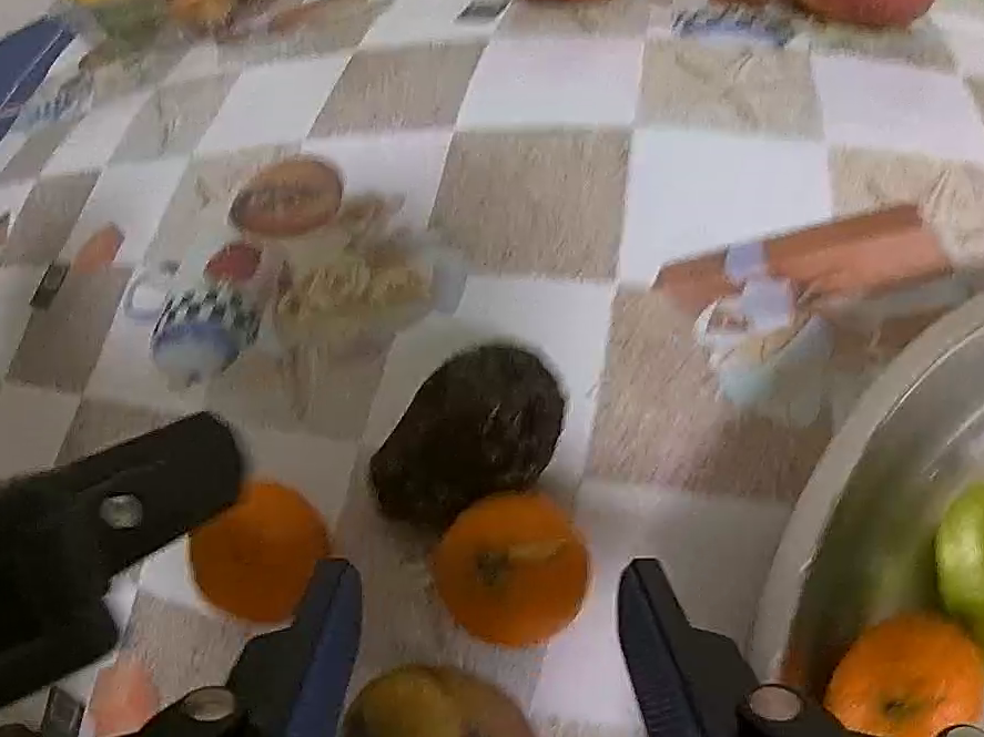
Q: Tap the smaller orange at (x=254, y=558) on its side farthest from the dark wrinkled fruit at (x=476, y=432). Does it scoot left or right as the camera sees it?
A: right
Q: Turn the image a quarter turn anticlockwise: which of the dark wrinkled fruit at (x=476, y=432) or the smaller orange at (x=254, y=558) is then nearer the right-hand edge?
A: the smaller orange
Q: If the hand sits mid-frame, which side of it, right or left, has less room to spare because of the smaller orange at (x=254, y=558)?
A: left
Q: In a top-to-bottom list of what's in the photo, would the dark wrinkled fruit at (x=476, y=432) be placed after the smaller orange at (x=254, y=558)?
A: no
